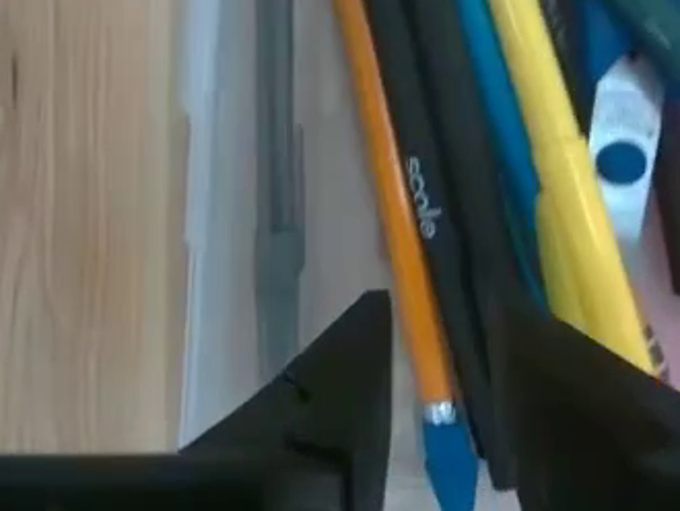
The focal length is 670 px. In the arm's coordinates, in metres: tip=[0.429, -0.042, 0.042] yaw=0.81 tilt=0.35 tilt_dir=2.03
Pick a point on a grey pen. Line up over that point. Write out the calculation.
Grey pen: pixel (281, 246)
Going straight down, the gripper lands at: (401, 281)
Offset right in the image ≈ -0.027 m
Offset up in the image ≈ 0.007 m
Image right, in the arm's axes = (cos(yaw), sin(yaw)) = (cos(0.81), sin(0.81)) = (0.689, 0.724)
Image up, in the arm's axes = (-sin(yaw), cos(yaw)) = (-0.724, 0.689)
Move = offset right * image right + offset up * image up = -0.027 * (0.689, 0.724) + 0.007 * (-0.724, 0.689) = (-0.024, -0.015) m
New position = tip + move = (0.429, -0.042) + (-0.024, -0.015) = (0.405, -0.057) m
Length of the move = sqrt((-0.024)^2 + (-0.015)^2) = 0.028 m
Lined up already (within 0.02 m)? 0.028 >= 0.02, so no
